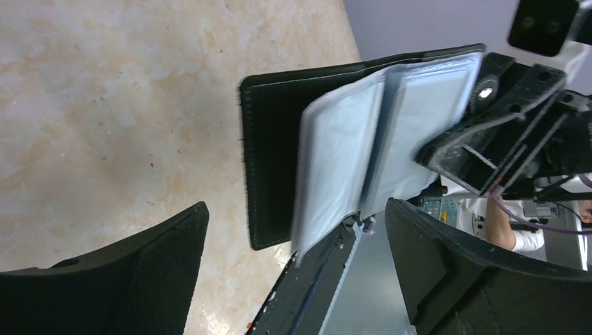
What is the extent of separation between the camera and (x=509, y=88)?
0.217 m

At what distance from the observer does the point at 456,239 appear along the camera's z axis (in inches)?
3.89

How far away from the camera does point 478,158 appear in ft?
0.710

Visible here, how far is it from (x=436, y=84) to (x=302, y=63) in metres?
0.347

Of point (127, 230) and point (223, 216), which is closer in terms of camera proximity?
point (127, 230)

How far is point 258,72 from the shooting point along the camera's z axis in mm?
383

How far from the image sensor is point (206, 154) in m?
0.303

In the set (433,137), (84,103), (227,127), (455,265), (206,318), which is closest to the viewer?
(455,265)

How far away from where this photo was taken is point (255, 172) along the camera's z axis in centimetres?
12.8

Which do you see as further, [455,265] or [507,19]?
[507,19]

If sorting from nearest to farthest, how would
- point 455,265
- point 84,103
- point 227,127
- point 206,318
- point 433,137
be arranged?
point 455,265 < point 433,137 < point 84,103 < point 206,318 < point 227,127

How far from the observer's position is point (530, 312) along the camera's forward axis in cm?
5.7

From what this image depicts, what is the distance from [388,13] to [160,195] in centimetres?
62.4

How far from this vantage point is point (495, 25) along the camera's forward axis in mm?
592

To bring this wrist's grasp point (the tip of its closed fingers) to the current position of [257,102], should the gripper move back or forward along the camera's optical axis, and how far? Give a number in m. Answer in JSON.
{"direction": "back", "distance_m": 0.033}

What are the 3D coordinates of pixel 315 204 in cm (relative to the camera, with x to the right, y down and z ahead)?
(0.7, 1.7, 14.2)

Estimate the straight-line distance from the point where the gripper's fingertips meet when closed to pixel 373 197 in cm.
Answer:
5.7

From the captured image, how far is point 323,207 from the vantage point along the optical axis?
0.150 metres

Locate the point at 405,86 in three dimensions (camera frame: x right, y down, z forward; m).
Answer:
(0.051, -0.039, 0.146)

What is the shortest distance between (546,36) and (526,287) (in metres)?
0.253

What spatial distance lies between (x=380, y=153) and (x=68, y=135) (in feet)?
0.686

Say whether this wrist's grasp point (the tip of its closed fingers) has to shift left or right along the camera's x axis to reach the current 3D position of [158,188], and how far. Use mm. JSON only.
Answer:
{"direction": "left", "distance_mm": 122}

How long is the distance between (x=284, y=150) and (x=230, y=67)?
0.250 m

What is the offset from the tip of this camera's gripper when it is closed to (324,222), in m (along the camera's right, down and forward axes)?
(0.013, 0.010, 0.011)

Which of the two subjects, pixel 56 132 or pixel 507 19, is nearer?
pixel 56 132

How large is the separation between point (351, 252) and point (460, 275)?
18.61 inches

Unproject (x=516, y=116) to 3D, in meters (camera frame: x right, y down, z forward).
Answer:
(0.146, -0.034, 0.202)
